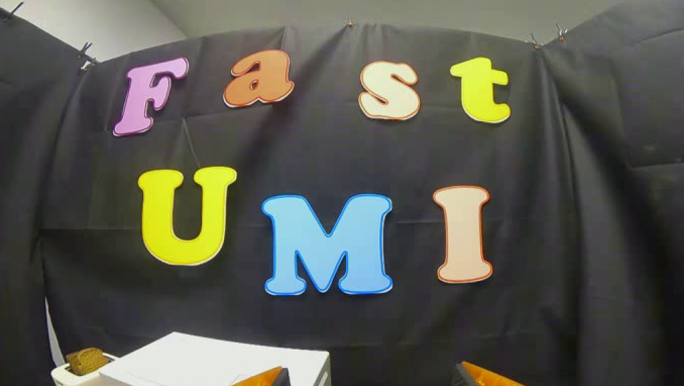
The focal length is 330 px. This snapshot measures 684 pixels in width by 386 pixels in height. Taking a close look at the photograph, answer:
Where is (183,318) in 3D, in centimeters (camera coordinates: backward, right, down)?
(-78.8, -47.2, 39.1)

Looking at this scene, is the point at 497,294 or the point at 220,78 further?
the point at 220,78

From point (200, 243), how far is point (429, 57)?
3.101 feet

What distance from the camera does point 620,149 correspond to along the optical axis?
56.4 centimetres

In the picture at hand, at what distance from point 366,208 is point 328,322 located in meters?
0.358

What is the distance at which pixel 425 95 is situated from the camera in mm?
912

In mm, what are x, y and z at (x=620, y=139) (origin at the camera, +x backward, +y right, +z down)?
(-565, 672, -183)

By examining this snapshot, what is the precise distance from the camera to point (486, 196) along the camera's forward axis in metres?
0.837

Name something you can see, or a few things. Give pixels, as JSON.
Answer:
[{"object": "brown slice", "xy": [88, 361]}]

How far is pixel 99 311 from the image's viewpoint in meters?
0.753

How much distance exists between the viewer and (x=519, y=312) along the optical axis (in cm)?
75.5

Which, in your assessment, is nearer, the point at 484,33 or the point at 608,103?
the point at 608,103

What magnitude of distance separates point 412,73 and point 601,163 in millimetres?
623

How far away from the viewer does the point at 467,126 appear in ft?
2.912

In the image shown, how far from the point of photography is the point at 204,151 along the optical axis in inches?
34.72

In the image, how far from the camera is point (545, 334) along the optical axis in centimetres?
70.8

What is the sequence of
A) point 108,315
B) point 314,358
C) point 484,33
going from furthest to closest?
point 484,33, point 108,315, point 314,358

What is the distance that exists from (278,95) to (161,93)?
0.422 metres
